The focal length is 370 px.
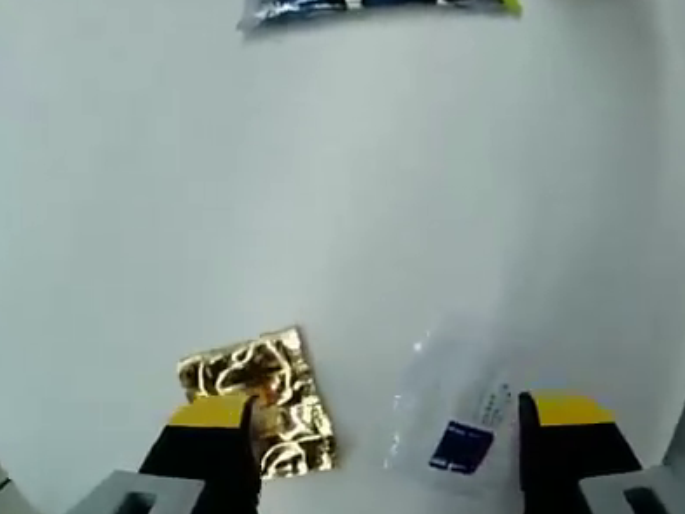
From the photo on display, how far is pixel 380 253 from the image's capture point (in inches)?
5.94

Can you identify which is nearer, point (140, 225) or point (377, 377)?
point (377, 377)

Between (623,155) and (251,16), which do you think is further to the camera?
(251,16)

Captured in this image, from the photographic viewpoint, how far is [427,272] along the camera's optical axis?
0.147m

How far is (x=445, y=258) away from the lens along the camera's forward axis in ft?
0.481

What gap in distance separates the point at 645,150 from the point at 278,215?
18.6cm

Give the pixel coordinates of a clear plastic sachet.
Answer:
(455, 412)

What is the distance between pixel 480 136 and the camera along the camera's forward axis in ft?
0.492

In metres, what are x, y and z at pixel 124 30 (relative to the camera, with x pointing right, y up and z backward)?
(-0.166, 0.161, -0.199)

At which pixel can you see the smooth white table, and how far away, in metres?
(171, 176), 0.172 metres

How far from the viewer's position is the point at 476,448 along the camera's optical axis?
13.2 centimetres

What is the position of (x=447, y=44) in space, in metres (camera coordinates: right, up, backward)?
(0.050, 0.106, -0.157)

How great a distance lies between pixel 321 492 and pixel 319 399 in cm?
4.6

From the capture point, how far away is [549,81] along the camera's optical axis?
147 millimetres

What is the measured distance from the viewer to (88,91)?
0.643 ft

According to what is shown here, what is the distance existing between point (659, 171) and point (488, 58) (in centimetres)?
10.8

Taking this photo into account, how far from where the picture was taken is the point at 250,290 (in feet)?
0.517

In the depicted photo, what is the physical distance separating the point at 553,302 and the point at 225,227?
0.485ft
